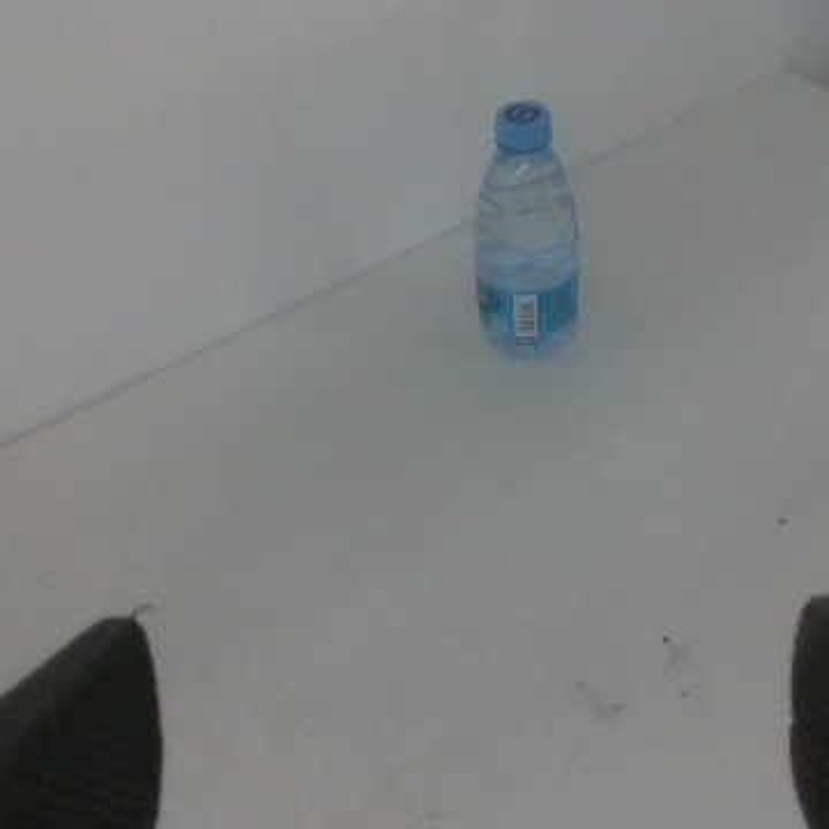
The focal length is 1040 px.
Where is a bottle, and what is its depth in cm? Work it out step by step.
Pixel: (526, 240)
Edges: (526, 102), (526, 358)
Size in pixels = 358 - 102 = 256 px
Physical size ≈ 16.4 cm
Distance = focal length · physical size / size in pixels = 1040 · 16.4 / 256 = 66.6 cm
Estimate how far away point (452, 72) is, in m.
0.713
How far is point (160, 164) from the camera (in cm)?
62.5
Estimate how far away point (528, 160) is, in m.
0.591
